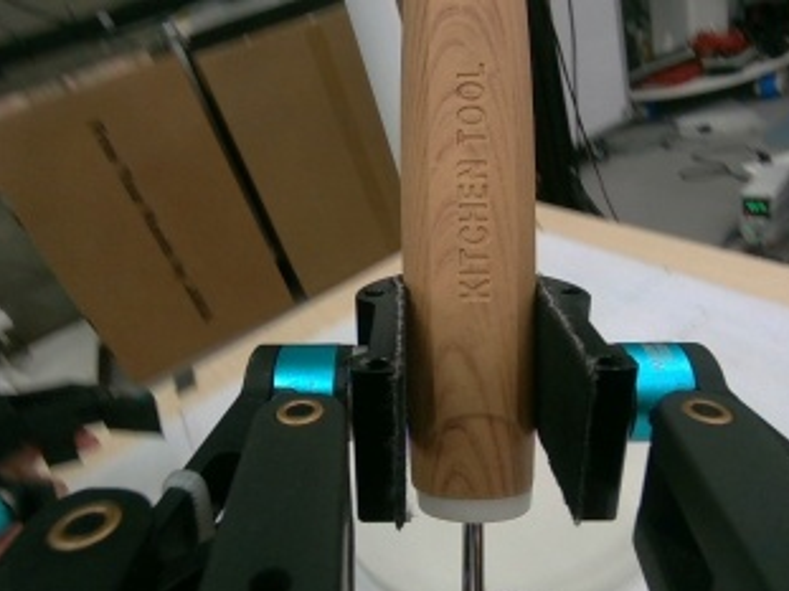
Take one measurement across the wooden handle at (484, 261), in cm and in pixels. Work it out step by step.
True size ~ 2.2 cm
Edges: (404, 261), (534, 261)
Size in the image = 534 - 404 = 130 px
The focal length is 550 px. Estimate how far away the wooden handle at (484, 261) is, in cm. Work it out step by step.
Depth = focal length * true size / size in the image = 550 * 2.2 / 130 = 9.3 cm
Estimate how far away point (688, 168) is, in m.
2.079
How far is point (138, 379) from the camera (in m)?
2.013
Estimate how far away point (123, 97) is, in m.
1.722
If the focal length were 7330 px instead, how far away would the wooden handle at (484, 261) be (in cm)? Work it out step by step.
Depth = focal length * true size / size in the image = 7330 * 2.2 / 130 = 124.0 cm
